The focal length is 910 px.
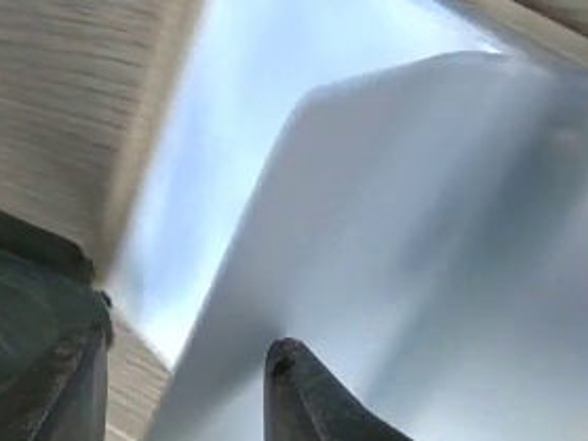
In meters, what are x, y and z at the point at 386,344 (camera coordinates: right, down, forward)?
(0.016, 0.022, 0.166)

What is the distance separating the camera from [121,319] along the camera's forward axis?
21.7 centimetres

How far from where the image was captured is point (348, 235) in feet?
0.49

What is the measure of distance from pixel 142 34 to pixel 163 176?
1.20 inches

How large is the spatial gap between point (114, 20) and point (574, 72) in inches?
3.92

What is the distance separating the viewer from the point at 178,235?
19.9 centimetres

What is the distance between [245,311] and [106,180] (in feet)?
0.25

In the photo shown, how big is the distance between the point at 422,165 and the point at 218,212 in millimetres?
57

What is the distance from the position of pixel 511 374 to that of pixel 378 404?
0.03 metres

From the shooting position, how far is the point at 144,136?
0.20 m

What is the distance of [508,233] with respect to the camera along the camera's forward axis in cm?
15.3

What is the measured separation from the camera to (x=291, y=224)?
141mm

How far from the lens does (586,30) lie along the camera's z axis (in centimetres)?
14.1

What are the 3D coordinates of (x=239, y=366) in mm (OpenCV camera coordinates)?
(-10, 25, 153)

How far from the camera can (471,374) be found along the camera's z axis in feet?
0.53

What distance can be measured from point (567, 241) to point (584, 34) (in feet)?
0.10

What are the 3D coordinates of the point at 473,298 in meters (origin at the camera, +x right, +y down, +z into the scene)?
(0.030, 0.013, 0.158)

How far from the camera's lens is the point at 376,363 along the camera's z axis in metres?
0.17
